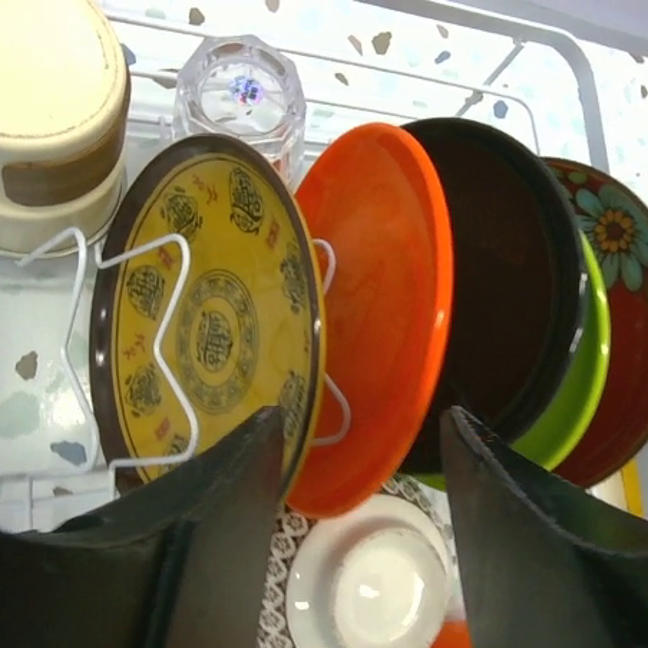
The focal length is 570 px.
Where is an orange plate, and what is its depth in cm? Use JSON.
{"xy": [372, 199], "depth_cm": 21.1}
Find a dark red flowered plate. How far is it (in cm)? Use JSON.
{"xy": [645, 287], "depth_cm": 22.4}
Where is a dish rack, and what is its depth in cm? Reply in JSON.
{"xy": [7, 466], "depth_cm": 24.1}
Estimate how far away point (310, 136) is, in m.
0.327
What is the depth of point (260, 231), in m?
0.192
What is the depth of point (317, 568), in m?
0.214
